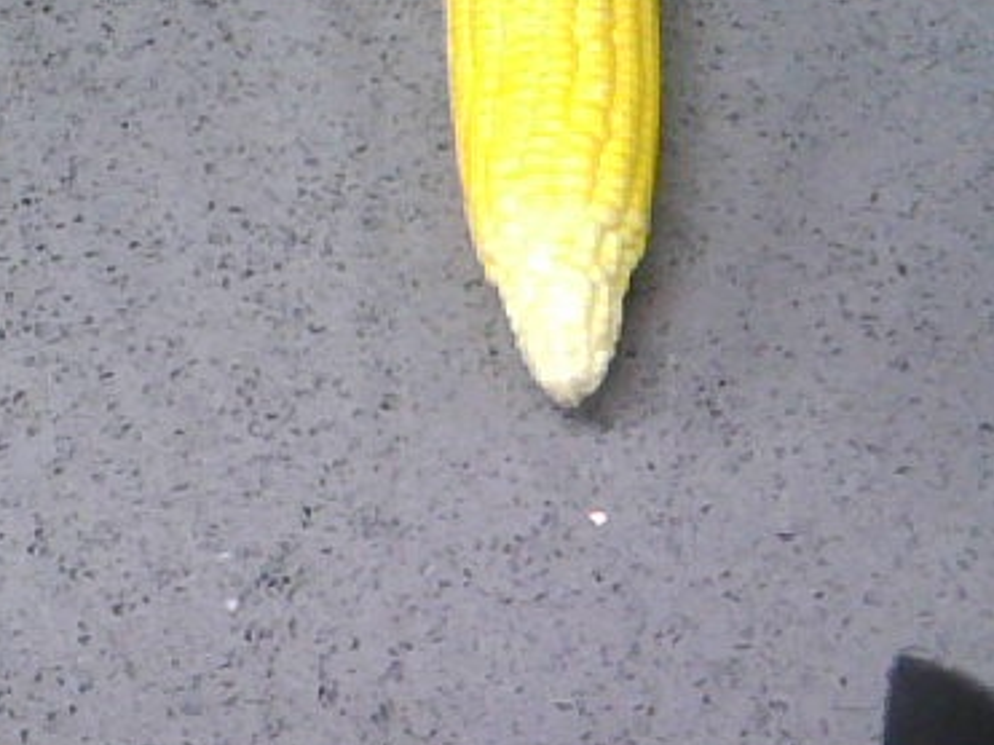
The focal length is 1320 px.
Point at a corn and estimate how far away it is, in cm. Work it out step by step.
Pixel: (555, 54)
Endpoints: (454, 123), (660, 117)
Span in pixels = sqrt((660 - 454)^2 + (123 - 117)^2) = 206 px
Real span: about 4.4 cm
Depth = focal length * real span / span in pixels = 1320 * 4.4 / 206 = 28.2 cm
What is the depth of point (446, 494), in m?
0.275
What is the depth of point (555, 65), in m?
0.277
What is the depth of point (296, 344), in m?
0.293
